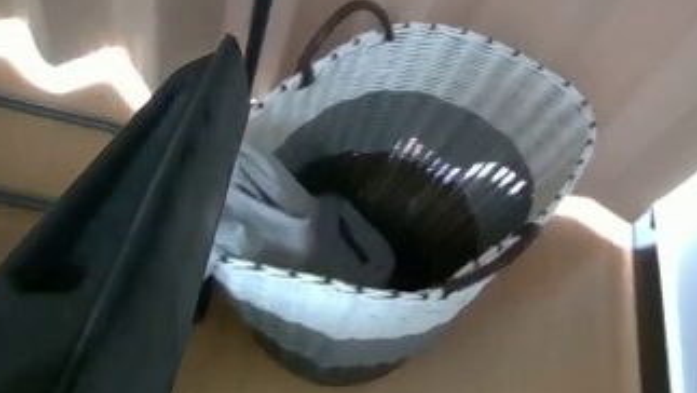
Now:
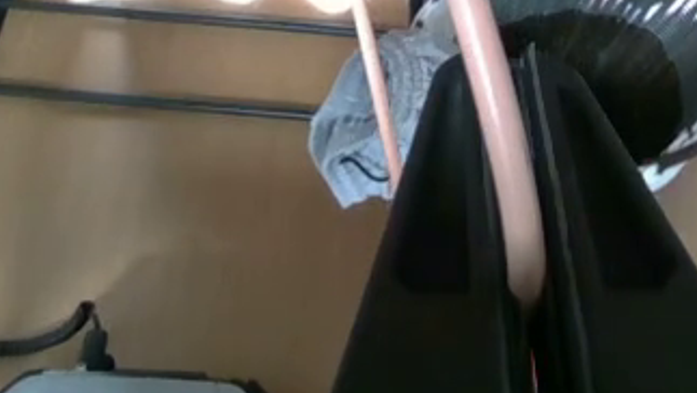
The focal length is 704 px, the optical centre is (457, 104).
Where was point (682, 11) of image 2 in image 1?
[485, 169]
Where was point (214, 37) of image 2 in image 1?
[15, 122]
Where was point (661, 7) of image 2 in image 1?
[467, 163]
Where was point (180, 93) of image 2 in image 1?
out of view
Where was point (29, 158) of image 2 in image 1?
out of view
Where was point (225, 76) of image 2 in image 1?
[16, 164]
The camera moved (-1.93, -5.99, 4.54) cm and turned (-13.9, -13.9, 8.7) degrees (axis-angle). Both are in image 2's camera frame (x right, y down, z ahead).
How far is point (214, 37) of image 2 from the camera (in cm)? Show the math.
Same point in image 1: (15, 122)
Lens distortion: too large to triangulate
Depth ≈ 122.2 cm
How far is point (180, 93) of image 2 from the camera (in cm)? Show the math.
Same point in image 1: out of view, so can't triangulate
Depth ≈ 118.7 cm
